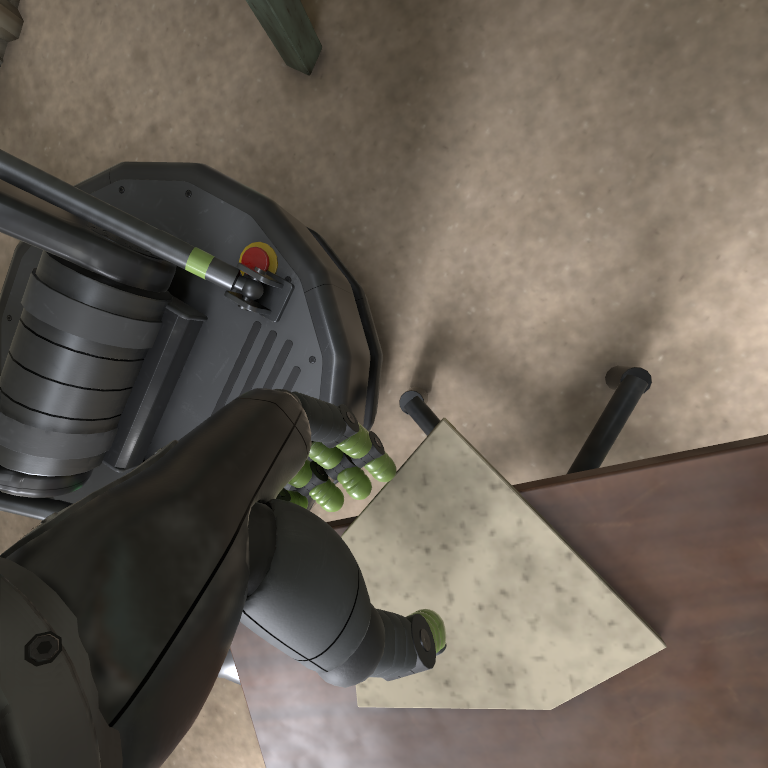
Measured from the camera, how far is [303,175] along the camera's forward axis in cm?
66.9

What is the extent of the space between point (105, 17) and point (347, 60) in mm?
497

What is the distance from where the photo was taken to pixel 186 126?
2.323ft

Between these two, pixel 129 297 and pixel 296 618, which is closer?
pixel 296 618

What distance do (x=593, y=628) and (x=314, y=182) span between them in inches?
27.78

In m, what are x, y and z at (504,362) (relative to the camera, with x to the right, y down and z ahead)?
(0.196, -0.035, 0.625)

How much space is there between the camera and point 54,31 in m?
0.750

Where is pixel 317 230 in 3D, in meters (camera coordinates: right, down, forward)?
(-0.116, -0.269, 0.672)

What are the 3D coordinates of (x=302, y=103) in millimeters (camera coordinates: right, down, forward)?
(-140, -481, 659)

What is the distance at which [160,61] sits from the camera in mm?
708

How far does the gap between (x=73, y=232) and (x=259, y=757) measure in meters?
1.011

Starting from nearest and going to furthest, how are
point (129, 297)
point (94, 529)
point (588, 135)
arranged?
point (94, 529) → point (129, 297) → point (588, 135)

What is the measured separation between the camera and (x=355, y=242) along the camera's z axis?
660 millimetres

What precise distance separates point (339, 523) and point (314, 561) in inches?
5.65

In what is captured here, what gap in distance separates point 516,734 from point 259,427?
23.7 centimetres

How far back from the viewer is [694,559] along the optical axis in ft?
0.616

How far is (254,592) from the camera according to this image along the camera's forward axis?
0.087m

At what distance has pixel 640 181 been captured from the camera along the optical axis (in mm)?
563

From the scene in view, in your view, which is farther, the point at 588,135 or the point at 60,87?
the point at 60,87

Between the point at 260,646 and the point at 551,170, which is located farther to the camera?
the point at 551,170

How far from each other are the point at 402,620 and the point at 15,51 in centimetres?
123.9

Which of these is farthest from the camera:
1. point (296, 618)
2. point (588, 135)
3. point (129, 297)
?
point (588, 135)

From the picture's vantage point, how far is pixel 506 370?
0.625 metres
